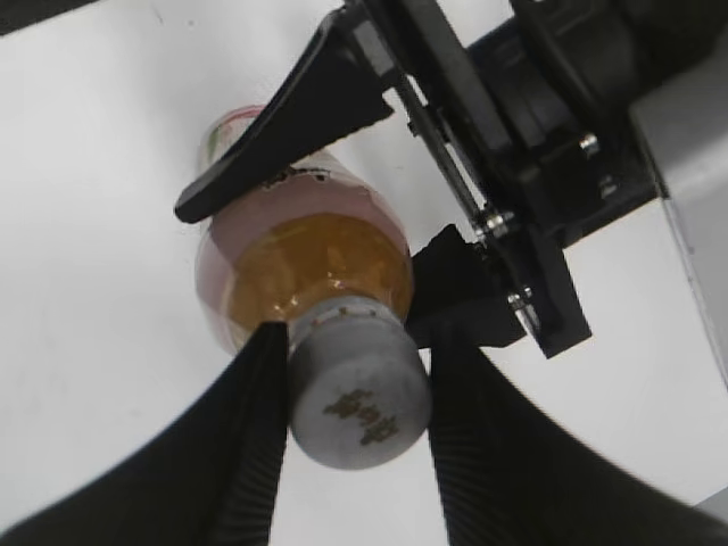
How far is the bottle @ (302, 256) from where the picture was taken?
A: 6.3 centimeters B: 13.8 centimeters C: 9.3 centimeters
-> B
Measure the straight-line distance from the spot at (640, 445) to the spot at (272, 247).
A: 68.5 centimeters B: 44.4 centimeters C: 28.8 centimeters
-> B
the camera and the spot at (302, 134) more than 30 centimeters apart?
A: No B: Yes
-> A
Camera distance of the white cap @ (361, 398)?
A: 3.0 centimeters B: 5.6 centimeters C: 10.6 centimeters
-> C
What's the depth of the spot at (410, 481) in this frame?
A: 41.0 centimeters B: 403.0 centimeters C: 188.2 centimeters D: 87.9 centimeters
-> A
Which has the larger distance to the camera, the spot at (272, 247) or the spot at (640, 445)?
A: the spot at (272, 247) B: the spot at (640, 445)
-> B
Please verify whether the lens is less than 40 centimeters from the spot at (69, 178).
A: No B: Yes
-> B
Guess how far the spot at (307, 275) is from the lens.
A: 20.8 centimeters B: 13.7 centimeters
-> B
